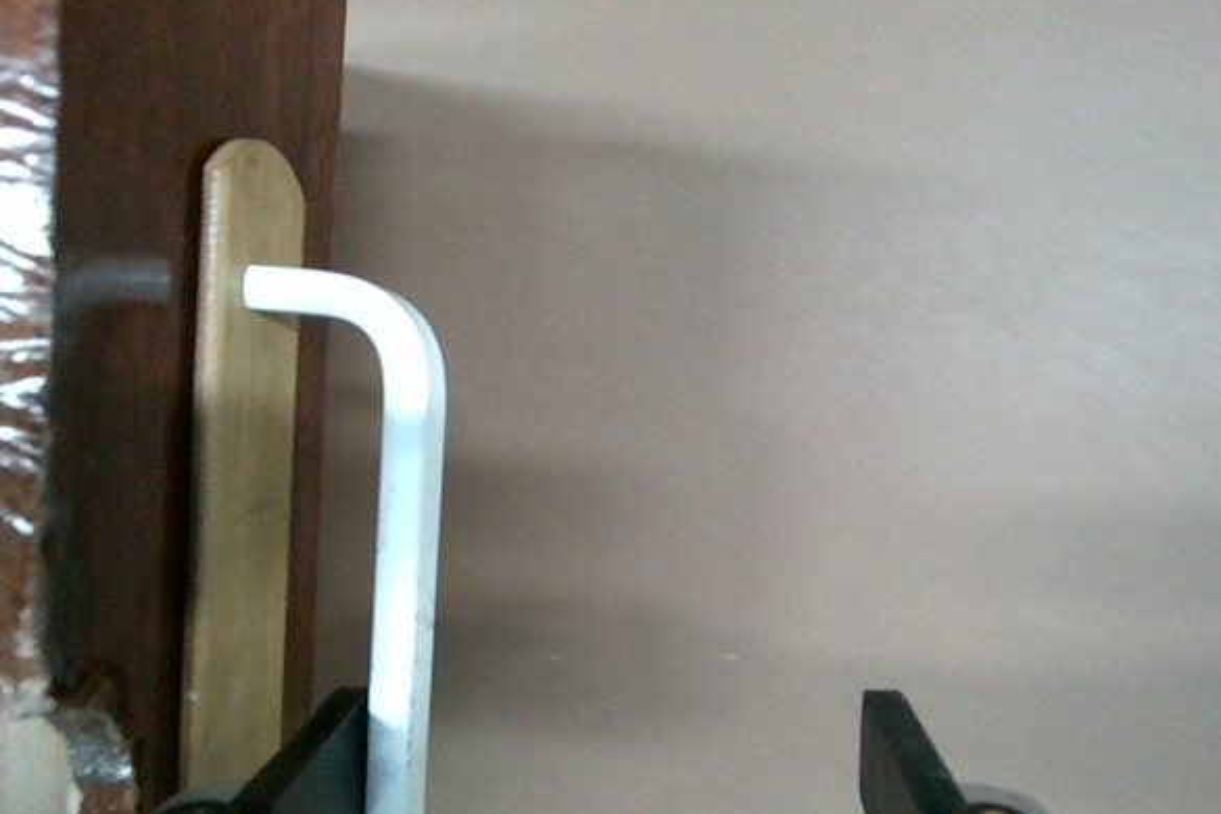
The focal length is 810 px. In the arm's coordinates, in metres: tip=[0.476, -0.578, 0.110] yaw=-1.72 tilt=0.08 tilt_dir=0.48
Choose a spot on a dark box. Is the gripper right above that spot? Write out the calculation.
Dark box: pixel (128, 345)
Where the gripper would land: (662, 601)
Offset right in the picture ≈ -0.064 m
Offset up in the picture ≈ 0.078 m
Picture right, in the arm's axes = (cos(yaw), sin(yaw)) = (cos(-1.72), sin(-1.72)) = (-0.149, -0.989)
Picture up, in the arm's axes = (-sin(yaw), cos(yaw)) = (0.989, -0.149)
Move = offset right × picture right + offset up × picture up = -0.064 × (-0.149, -0.989) + 0.078 × (0.989, -0.149) = (0.087, 0.052) m
Target = tip + move = (0.476, -0.578) + (0.087, 0.052) = (0.563, -0.526) m
Distance to move = √(0.087² + 0.052²) = 0.101 m
Lined up (within 0.02 m)? 0.101 ≥ 0.02, so no
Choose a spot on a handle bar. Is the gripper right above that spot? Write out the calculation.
Handle bar: pixel (405, 549)
Where the gripper would land: (662, 601)
Offset right in the picture ≈ -0.032 m
Offset up in the picture ≈ 0.045 m
Picture right, in the arm's axes = (cos(yaw), sin(yaw)) = (cos(-1.72), sin(-1.72)) = (-0.149, -0.989)
Picture up, in the arm's axes = (-sin(yaw), cos(yaw)) = (0.989, -0.149)
Move = offset right × picture right + offset up × picture up = -0.032 × (-0.149, -0.989) + 0.045 × (0.989, -0.149) = (0.049, 0.025) m
Target = tip + move = (0.476, -0.578) + (0.049, 0.025) = (0.525, -0.553) m
Distance to move = √(0.049² + 0.025²) = 0.055 m
Lined up (within 0.02 m)? 0.055 ≥ 0.02, so no
